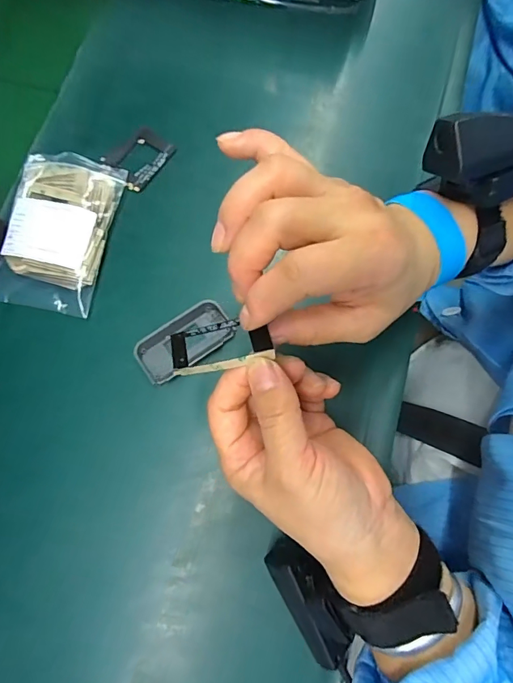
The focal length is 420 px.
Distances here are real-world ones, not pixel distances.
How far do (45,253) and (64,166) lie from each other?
0.078 m

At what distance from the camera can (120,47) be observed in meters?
0.424

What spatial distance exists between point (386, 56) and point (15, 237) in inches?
14.98

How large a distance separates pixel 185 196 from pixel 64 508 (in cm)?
27.1

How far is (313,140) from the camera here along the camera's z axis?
393 millimetres

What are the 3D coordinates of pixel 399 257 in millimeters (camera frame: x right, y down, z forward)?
(67, -38, 200)

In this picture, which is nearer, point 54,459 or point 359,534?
point 359,534

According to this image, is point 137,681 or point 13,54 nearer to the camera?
point 137,681

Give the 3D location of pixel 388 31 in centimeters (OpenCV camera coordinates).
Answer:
(12.9, -30.4, 43.4)

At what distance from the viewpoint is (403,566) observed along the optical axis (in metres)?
0.214

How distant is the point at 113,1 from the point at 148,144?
176mm

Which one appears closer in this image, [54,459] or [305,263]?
[305,263]

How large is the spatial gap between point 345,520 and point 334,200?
0.154m

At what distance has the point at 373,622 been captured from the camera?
0.705 feet

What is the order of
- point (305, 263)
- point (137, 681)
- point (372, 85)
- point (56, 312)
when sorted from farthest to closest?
point (372, 85) > point (56, 312) > point (137, 681) > point (305, 263)

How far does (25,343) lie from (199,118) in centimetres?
25.5

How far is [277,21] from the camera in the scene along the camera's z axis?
1.460 feet

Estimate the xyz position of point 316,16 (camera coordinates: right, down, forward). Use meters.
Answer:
(0.059, -0.323, 0.439)

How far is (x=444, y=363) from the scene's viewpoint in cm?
41.7

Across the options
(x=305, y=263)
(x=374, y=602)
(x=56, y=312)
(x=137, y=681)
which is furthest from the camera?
(x=56, y=312)

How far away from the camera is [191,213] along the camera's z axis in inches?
14.87

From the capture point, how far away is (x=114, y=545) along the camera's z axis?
11.37 inches

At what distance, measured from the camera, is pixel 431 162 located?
0.247 metres
